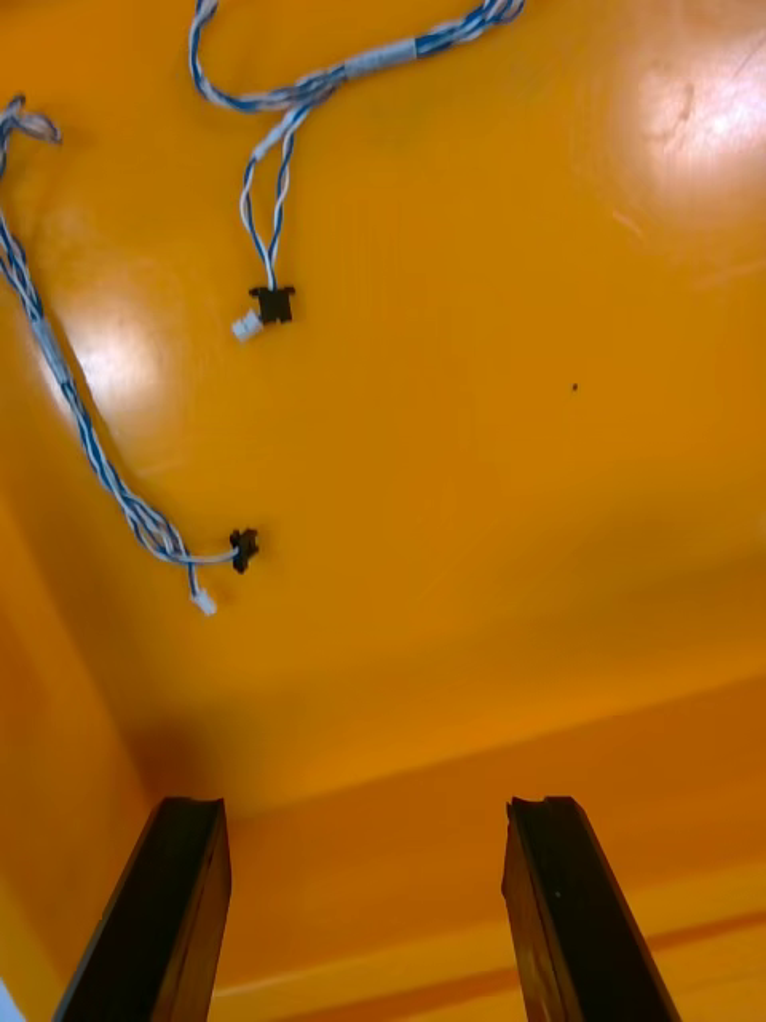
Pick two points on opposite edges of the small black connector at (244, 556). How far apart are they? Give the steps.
Physical span ~ 1.3 cm
Opposite edges: (244, 532), (244, 572)
Apparent span = 572 - 532 = 40 px
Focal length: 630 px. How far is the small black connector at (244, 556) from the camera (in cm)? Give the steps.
Depth = focal length * physical span / apparent span = 630 * 1.3 / 40 = 20.5 cm
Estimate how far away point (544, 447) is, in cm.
19.6
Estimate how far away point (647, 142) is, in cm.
17.3
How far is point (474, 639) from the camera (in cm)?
21.4
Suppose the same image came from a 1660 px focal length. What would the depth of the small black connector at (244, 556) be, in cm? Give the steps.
Depth = focal length * physical span / apparent span = 1660 * 1.3 / 40 = 54.0 cm
